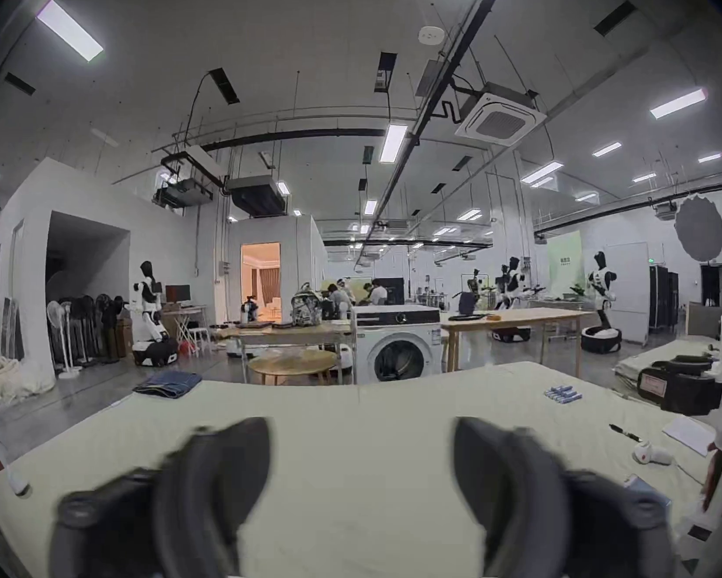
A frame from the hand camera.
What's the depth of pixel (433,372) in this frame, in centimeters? approx. 165.2 cm
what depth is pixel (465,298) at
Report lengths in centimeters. approx. 222.4 cm
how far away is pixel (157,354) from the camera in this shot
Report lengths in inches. approx. 104.8 in
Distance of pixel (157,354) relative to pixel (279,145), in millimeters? approx. 6225 mm
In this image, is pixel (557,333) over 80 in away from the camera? yep
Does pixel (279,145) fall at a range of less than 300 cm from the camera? nope
